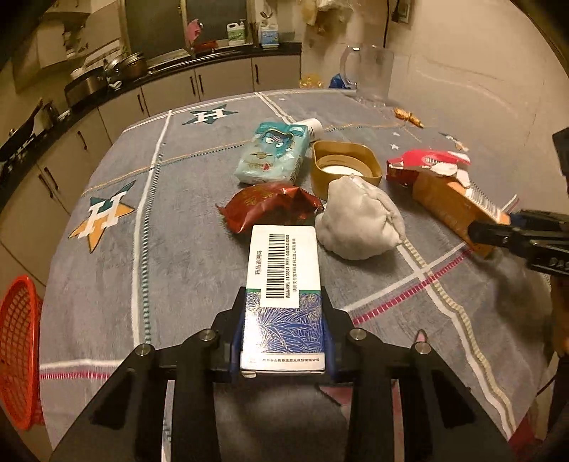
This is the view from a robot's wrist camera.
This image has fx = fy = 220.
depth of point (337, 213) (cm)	14
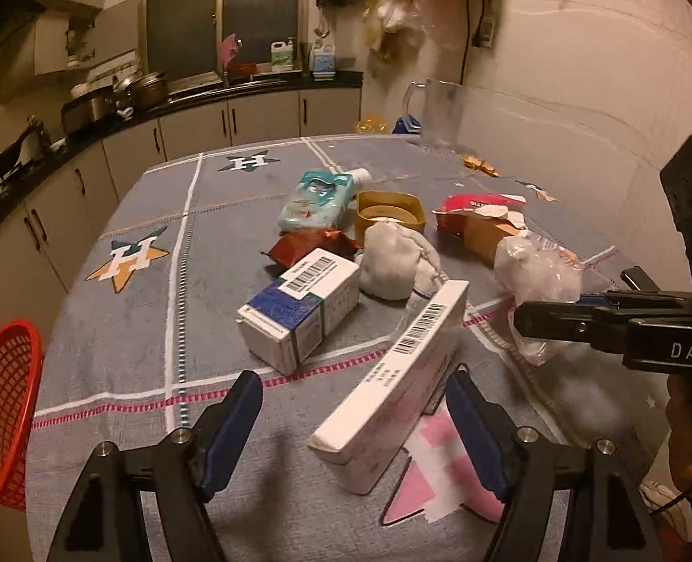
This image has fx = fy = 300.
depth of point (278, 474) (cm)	12
